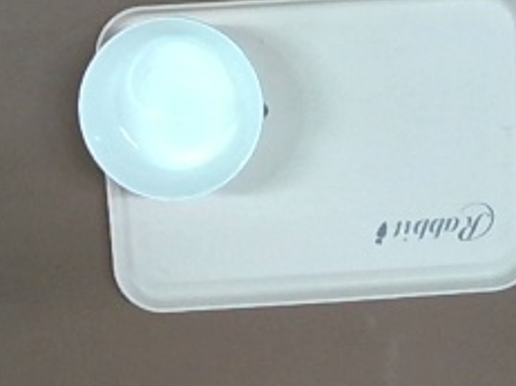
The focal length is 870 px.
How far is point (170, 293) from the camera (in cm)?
62.4
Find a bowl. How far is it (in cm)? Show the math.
Pixel: (170, 97)
Edge pixels: (79, 109), (264, 109)
Size in the image = 264 - 79 = 185 px
True size ~ 12.0 cm
Distance from the camera = focal length * true size / size in the image = 870 * 12.0 / 185 = 56.4 cm
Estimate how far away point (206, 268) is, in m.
0.622
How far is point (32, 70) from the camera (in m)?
0.608
